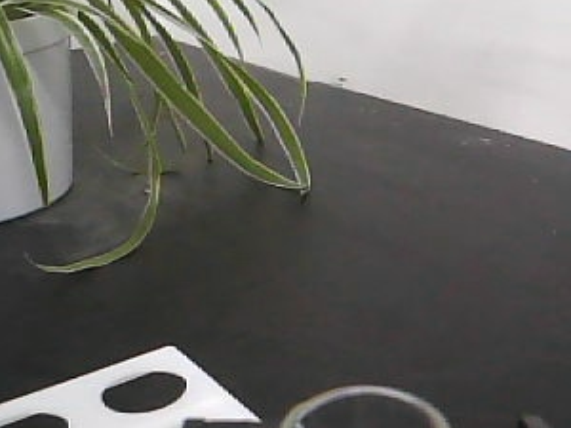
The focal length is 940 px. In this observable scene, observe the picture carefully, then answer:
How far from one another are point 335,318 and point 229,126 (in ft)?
1.15

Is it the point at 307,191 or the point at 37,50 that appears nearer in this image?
the point at 37,50

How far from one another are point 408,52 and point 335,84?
0.360ft

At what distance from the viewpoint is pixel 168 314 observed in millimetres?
504

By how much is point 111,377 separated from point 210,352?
189 millimetres

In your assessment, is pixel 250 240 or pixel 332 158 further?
pixel 332 158

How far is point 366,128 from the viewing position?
31.23 inches

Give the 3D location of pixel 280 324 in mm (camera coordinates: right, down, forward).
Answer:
(-2, 57, 486)

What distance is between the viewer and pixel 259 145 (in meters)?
0.75

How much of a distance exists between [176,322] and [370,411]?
39.4 cm

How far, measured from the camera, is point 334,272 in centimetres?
54.0

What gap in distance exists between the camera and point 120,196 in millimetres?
665

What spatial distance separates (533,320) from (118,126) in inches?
17.91

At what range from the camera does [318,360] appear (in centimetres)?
45.0

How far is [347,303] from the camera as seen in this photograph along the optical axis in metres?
0.50

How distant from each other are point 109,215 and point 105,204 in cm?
2.0

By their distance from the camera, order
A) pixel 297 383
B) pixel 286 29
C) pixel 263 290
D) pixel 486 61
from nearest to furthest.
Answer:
pixel 297 383 < pixel 263 290 < pixel 486 61 < pixel 286 29

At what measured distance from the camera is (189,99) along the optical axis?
2.223 feet

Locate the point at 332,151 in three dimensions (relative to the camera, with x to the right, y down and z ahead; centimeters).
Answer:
(3.7, -5.0, 74.0)

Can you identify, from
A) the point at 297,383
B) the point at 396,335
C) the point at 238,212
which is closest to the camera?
the point at 297,383

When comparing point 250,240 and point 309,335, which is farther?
point 250,240

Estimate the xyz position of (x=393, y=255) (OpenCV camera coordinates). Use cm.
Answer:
(6.4, 2.5, 55.7)

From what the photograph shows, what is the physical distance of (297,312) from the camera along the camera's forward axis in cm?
49.8
